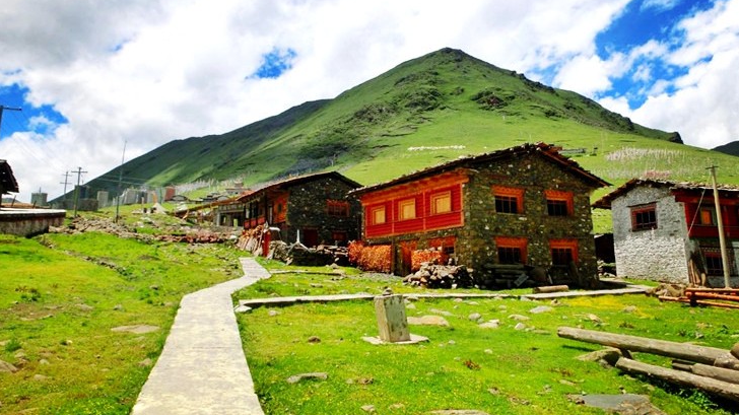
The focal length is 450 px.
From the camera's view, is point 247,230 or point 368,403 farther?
point 247,230

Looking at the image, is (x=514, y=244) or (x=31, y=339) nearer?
(x=31, y=339)

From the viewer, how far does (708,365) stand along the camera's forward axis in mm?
9135

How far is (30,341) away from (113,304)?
201 inches

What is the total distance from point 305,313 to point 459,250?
15.3 meters

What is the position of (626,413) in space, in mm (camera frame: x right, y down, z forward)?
(4416, 3536, 7727)

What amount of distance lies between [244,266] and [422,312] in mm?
19058

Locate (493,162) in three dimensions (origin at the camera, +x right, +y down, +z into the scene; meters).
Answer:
(8.34, -2.99, 30.24)

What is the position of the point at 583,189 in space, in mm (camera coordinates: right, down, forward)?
(16022, -1365, 33762)

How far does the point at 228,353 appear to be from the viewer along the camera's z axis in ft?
32.2

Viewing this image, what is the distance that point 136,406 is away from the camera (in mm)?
6421

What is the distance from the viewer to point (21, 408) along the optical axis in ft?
21.9

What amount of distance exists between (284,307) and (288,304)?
0.33 metres

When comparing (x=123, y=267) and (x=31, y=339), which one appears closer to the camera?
(x=31, y=339)

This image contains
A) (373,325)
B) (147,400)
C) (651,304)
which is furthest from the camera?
(651,304)

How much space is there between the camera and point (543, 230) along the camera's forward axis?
1236 inches

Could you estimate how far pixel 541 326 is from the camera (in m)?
15.2

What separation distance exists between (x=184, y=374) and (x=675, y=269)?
39.1 m

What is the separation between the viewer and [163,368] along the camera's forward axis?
8.47 metres

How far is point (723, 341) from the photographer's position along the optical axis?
42.2 feet

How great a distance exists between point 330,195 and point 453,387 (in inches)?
1537

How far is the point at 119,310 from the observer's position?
14.3 meters

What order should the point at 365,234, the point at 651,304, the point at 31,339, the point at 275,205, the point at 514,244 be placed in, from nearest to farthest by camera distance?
the point at 31,339 → the point at 651,304 → the point at 514,244 → the point at 365,234 → the point at 275,205
